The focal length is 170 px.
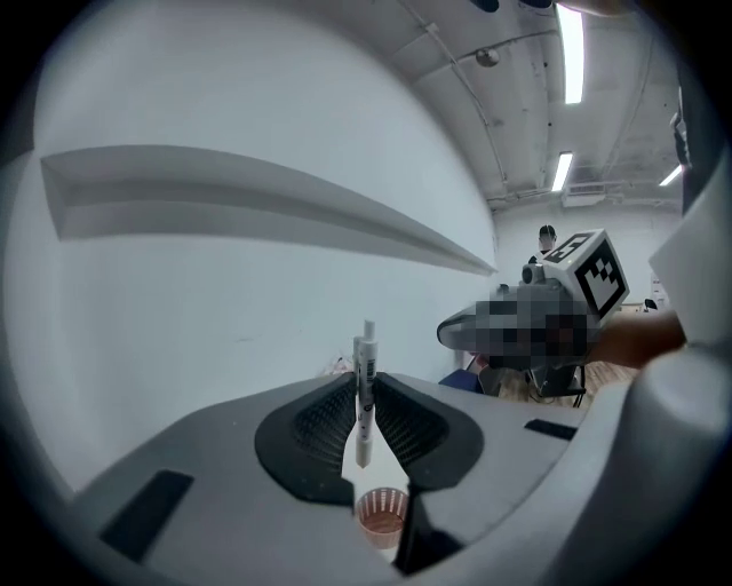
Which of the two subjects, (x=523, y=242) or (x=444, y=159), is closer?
(x=444, y=159)

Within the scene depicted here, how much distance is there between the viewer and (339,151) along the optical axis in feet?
1.501

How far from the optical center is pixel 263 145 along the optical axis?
11.92 inches

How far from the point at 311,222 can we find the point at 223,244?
295mm

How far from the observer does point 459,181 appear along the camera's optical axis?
4.848 ft

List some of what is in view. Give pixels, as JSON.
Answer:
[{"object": "pen holder", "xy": [380, 516]}]

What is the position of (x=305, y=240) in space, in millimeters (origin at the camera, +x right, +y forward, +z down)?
(-203, 560, -167)

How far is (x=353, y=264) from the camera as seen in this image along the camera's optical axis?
70.6 cm

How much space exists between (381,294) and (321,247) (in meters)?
0.360

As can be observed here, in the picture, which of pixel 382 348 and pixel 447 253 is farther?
pixel 447 253

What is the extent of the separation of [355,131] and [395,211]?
0.349m

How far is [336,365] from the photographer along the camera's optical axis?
0.553 metres

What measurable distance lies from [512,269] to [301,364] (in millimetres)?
4724

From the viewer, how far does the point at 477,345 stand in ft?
0.472

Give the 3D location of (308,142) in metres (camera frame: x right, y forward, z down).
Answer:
(-0.160, 0.383, -0.413)

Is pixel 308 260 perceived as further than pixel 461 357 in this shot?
No

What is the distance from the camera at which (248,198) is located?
424mm

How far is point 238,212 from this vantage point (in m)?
0.408
